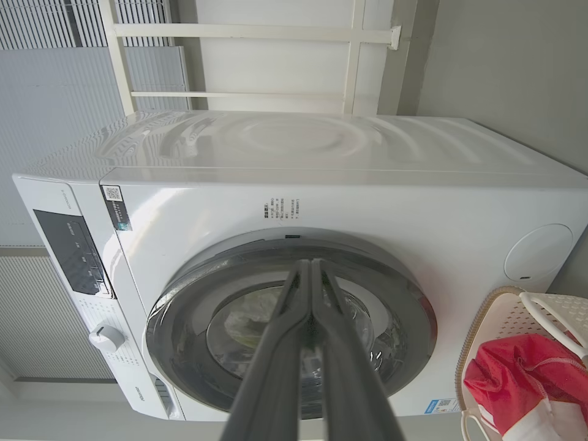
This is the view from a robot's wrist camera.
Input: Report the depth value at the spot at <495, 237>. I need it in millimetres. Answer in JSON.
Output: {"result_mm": 391}
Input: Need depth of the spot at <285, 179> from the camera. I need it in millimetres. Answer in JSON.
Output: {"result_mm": 377}
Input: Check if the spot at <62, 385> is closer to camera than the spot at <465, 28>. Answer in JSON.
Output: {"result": false}
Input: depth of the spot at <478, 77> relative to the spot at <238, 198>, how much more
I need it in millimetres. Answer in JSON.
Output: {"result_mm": 262}
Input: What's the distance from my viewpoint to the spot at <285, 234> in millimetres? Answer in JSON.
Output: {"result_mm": 382}
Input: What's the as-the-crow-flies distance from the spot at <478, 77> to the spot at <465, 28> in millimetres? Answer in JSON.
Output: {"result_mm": 142}
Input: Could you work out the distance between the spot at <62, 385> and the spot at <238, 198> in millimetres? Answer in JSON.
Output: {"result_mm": 2091}
